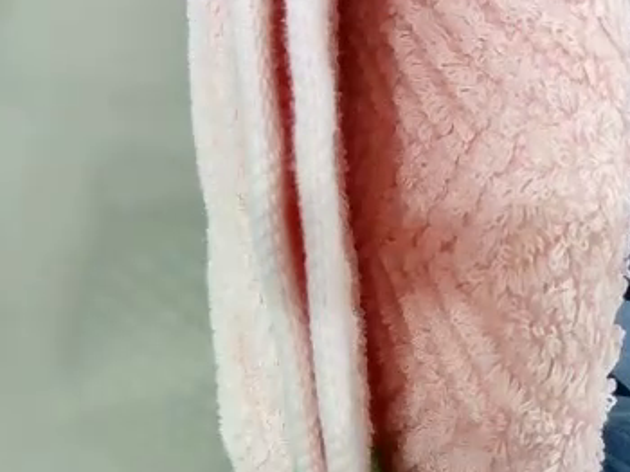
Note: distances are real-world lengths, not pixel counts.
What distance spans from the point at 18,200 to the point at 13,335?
11.6cm

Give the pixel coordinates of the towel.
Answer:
[438, 200]

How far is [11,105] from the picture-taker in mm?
490

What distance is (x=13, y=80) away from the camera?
48.7 cm

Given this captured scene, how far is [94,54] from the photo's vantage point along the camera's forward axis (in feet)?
1.635

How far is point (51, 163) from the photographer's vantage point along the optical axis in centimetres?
50.3

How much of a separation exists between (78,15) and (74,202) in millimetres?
155

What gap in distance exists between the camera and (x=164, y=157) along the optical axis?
522 mm

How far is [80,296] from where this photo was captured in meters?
0.523

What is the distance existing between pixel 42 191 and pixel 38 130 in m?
0.051

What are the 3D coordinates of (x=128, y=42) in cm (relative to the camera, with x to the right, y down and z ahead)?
(-15.0, -16.0, 50.3)

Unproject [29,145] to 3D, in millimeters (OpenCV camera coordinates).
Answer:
(-232, -79, 497)

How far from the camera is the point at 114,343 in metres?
0.534

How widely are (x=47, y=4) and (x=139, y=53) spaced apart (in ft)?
0.295

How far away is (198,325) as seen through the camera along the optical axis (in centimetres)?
54.6
